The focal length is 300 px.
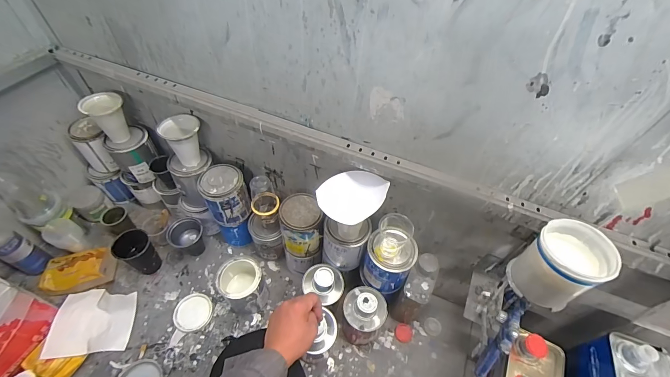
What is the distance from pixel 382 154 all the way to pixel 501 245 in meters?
0.31

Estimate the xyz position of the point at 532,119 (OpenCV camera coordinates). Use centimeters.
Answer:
(27.1, -9.5, 41.8)

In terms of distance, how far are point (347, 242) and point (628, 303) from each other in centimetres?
57.8

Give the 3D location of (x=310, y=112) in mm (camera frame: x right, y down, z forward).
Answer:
(-48, -146, 585)

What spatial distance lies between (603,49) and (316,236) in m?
0.59

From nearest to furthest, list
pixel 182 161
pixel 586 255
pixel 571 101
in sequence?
1. pixel 571 101
2. pixel 586 255
3. pixel 182 161

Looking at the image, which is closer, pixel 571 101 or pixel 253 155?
pixel 571 101

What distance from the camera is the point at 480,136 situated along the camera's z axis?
47.5cm

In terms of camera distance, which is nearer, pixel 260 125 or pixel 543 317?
pixel 260 125

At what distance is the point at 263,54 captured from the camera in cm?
53.1

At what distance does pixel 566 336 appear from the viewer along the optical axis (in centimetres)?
73.5

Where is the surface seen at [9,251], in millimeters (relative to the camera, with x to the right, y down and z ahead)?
(-823, 159, 767)

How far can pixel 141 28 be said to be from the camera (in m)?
0.61

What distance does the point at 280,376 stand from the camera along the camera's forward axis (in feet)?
1.50

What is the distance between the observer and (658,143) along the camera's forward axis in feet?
1.25

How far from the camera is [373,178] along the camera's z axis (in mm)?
598

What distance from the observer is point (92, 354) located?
29.32 inches

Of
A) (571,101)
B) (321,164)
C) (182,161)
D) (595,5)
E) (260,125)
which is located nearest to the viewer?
(595,5)

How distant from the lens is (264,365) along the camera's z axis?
1.480 feet

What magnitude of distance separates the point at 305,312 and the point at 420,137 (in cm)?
35.8

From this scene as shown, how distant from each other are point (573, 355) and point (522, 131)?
0.56m

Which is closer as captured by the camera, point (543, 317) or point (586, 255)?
point (586, 255)

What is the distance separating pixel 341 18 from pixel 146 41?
0.45 meters
